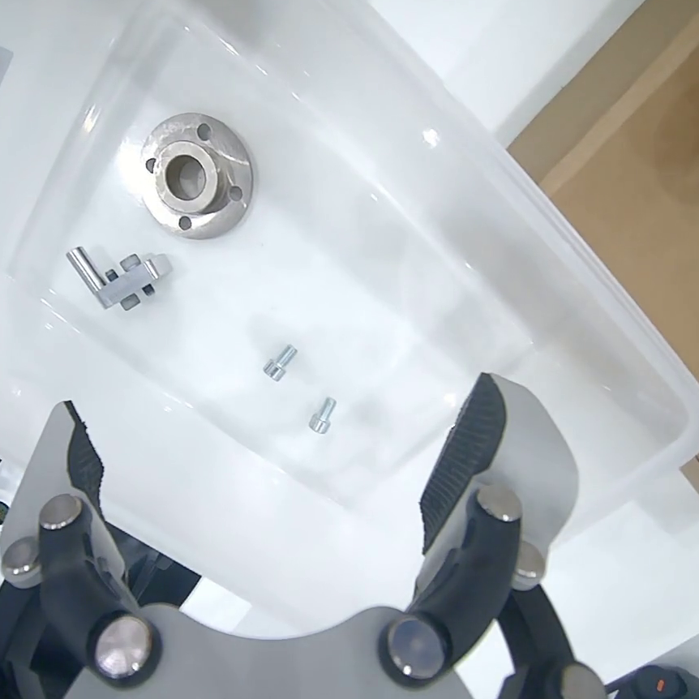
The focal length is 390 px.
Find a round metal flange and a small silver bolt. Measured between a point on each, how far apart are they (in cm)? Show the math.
Round metal flange: pixel (197, 194), depth ≈ 19.3 cm
Small silver bolt: pixel (319, 423), depth ≈ 25.9 cm
Offset in the image plane ≈ 14.2 cm
Depth offset = 25.9 − 19.3 = 6.6 cm
Straight-line distance = √(offset in the image plane² + depth offset²) = √(14.2² + 6.6²) = 15.7 cm
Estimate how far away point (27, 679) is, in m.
0.067
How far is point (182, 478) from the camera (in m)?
0.283
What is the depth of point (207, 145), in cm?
18.6
